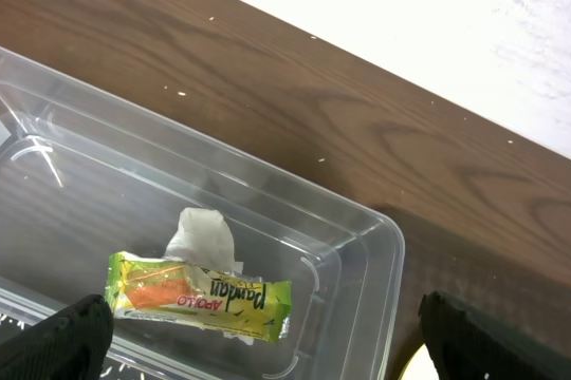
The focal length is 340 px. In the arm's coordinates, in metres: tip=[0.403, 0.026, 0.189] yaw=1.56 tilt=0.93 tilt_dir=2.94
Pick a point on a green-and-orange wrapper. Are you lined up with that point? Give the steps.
Green-and-orange wrapper: pixel (168, 290)
Where the gripper would land if it went straight down: (201, 338)
Error right in the image ≈ -0.028 m
Error up in the image ≈ 0.030 m
Image right, in the arm's axes = (cos(yaw), sin(yaw)) = (cos(1.56), sin(1.56)) = (0.011, 1.000)
Image up, in the arm's axes = (-sin(yaw), cos(yaw)) = (-1.000, 0.011)
Move = error right × image right + error up × image up = -0.028 × (0.011, 1.000) + 0.030 × (-1.000, 0.011) = (-0.030, -0.028) m
Target = tip + move = (0.403, 0.026) + (-0.030, -0.028) = (0.373, -0.002) m
Length of the move = √((-0.030)² + (-0.028)²) = 0.041 m
Lined up (within 0.02 m)? 0.041 ≥ 0.02, so no
